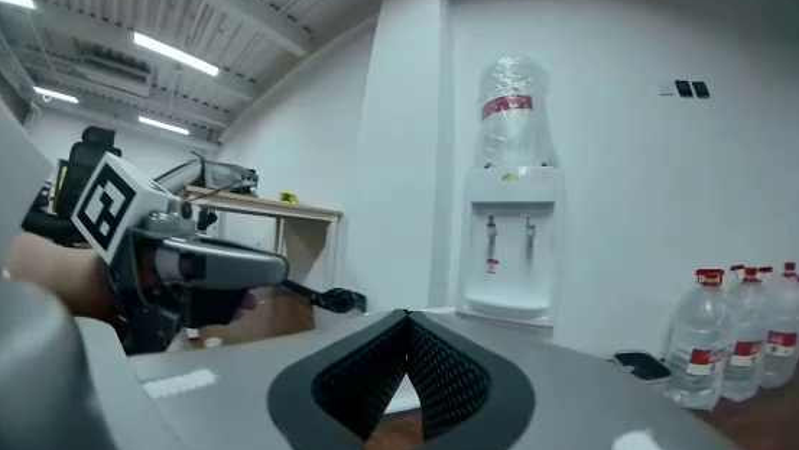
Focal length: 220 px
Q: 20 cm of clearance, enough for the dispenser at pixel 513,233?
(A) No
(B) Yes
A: (A) No
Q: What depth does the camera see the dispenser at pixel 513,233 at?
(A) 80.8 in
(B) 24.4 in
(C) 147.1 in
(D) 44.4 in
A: (B) 24.4 in
